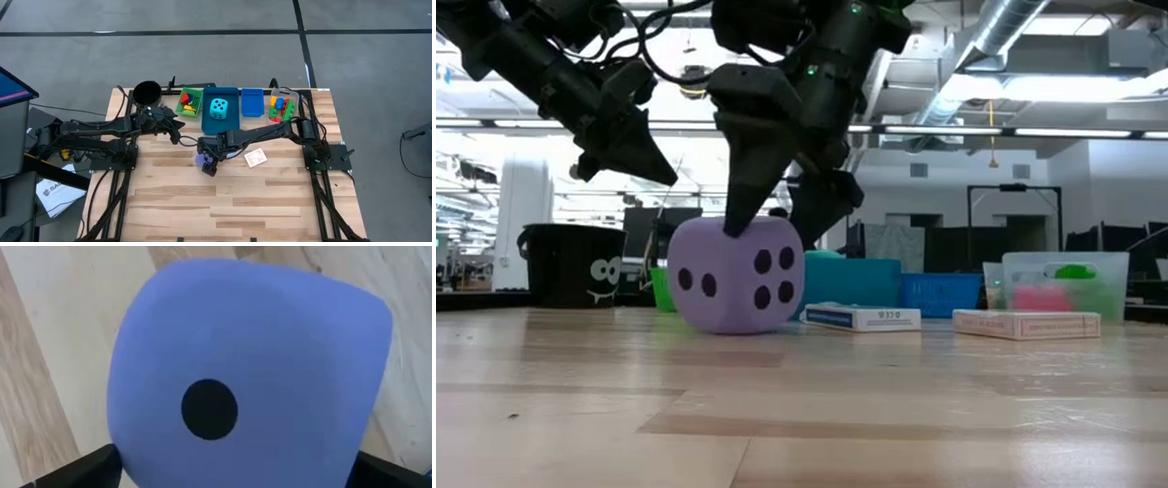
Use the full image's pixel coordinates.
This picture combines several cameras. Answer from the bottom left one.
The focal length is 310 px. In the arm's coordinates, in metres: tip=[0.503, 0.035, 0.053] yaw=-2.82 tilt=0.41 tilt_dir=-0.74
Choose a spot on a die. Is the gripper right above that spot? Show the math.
Die: pixel (246, 394)
Going straight down, the gripper lands at: (232, 458)
Offset right in the picture: about 0.006 m
Offset up in the picture: about 0.022 m
Picture right, in the arm's axes = (cos(yaw), sin(yaw)) = (cos(-2.82), sin(-2.82)) = (-0.949, -0.316)
Picture up, in the arm's axes = (-sin(yaw), cos(yaw)) = (0.316, -0.949)
Move = offset right * picture right + offset up * picture up = 0.006 * (-0.949, -0.316) + 0.022 * (0.316, -0.949) = (0.001, -0.023) m
New position = tip + move = (0.503, 0.035) + (0.001, -0.023) = (0.504, 0.012) m
Distance to move = sqrt(0.001^2 + (-0.023)^2) = 0.023 m
Lined up (within 0.02 m)? 0.023 >= 0.02, so no
